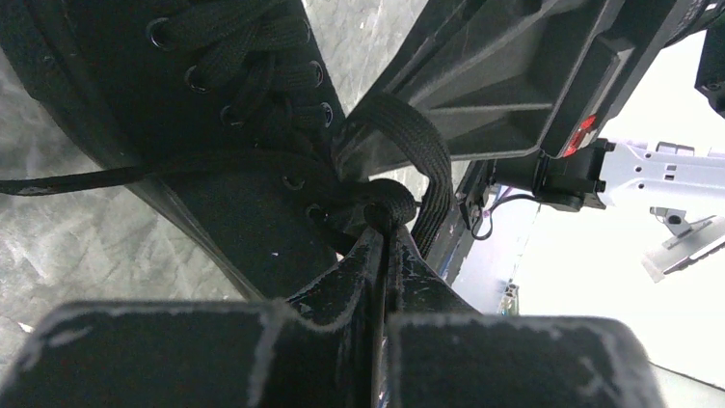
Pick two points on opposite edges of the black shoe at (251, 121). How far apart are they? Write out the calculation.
True span: about 11.2 cm
Edges: (56, 121), (426, 121)
Span in the image = 426 - 56 = 370 px
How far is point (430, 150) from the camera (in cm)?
13.4
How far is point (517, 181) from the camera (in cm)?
52.9
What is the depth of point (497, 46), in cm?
12.2
